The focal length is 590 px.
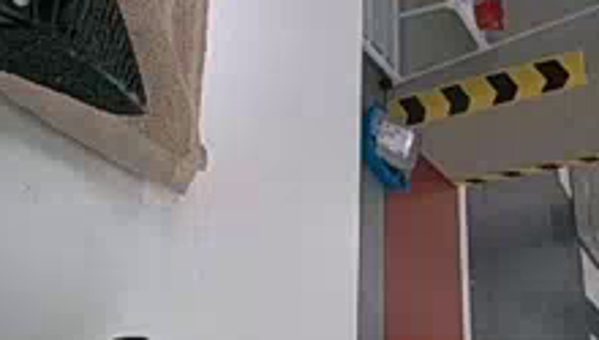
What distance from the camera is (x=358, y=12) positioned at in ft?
1.779

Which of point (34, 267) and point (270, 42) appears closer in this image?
point (34, 267)

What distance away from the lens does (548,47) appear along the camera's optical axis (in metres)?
2.125

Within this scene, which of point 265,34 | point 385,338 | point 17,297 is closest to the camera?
point 17,297

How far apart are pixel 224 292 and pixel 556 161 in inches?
104.66

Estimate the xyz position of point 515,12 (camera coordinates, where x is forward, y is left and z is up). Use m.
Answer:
(2.274, -0.844, 0.614)

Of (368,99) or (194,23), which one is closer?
(194,23)

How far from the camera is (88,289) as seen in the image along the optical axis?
25.9 centimetres

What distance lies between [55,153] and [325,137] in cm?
22.3

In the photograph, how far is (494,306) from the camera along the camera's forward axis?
3293 mm

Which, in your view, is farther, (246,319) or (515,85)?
(515,85)

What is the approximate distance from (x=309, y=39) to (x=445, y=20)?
84.33 inches

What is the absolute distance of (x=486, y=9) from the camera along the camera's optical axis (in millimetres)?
2140

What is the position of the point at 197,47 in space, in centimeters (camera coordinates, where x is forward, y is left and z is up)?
(34.4, 5.5, 6.7)

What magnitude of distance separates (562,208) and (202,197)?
5967 millimetres

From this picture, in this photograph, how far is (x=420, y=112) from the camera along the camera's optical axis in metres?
2.414

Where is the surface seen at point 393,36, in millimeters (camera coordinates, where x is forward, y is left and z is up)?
(2509, -400, 557)

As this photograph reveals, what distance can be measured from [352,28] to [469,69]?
1893mm

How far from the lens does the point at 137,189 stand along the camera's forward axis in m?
0.294

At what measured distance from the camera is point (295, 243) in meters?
0.389

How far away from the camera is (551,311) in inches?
177.35

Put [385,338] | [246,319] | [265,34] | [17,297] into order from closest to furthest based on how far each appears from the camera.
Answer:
[17,297], [246,319], [265,34], [385,338]

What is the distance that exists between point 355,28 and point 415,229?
208.2cm
